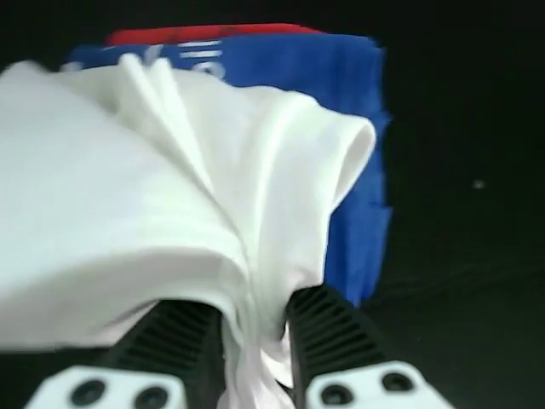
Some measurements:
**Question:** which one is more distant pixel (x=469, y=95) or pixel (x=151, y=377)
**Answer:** pixel (x=469, y=95)

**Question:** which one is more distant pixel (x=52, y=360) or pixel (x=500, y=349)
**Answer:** pixel (x=500, y=349)

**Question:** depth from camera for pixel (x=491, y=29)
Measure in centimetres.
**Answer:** 31.3 centimetres

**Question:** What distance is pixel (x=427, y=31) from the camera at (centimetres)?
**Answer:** 30.3 centimetres

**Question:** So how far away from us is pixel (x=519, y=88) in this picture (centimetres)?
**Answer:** 31.3 centimetres

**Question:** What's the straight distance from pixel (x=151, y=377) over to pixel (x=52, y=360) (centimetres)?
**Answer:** 21.2 centimetres

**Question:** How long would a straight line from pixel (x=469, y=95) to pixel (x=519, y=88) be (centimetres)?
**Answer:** 4.6 centimetres

